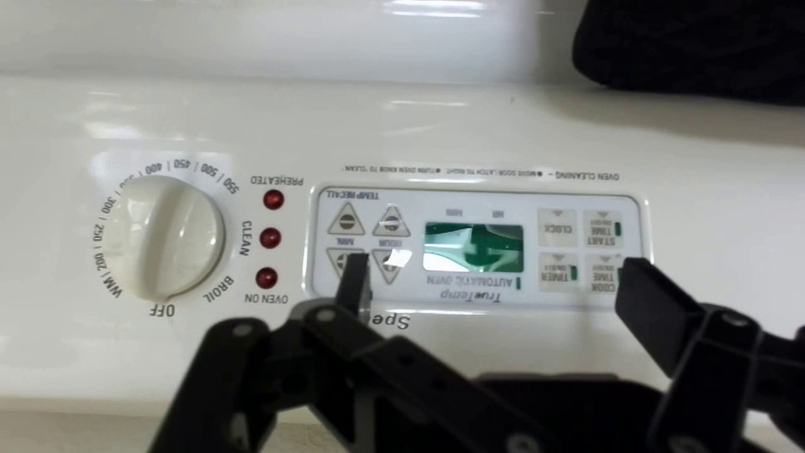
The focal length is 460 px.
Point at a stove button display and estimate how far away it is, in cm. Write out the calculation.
Location: (474, 214)
Edges: (309, 243), (647, 257)
Span in the image = √((647 − 309)² + (257 − 243)²) = 338 px
Physical span ≈ 15.0 cm
Depth = focal length × physical span ÷ span in the image = 460 × 15.0 ÷ 338 = 20.4 cm
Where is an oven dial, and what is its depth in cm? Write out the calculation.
Location: (166, 235)
Edges: (132, 293), (189, 184)
Span in the image = √((189 − 132)² + (293 − 184)²) = 123 px
Physical span ≈ 5.0 cm
Depth = focal length × physical span ÷ span in the image = 460 × 5.0 ÷ 123 = 18.7 cm
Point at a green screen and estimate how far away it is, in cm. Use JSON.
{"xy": [474, 246], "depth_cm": 20.6}
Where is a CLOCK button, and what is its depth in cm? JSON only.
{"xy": [556, 227], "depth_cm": 20.7}
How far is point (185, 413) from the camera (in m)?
0.083
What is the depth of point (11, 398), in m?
0.199
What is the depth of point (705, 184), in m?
0.209
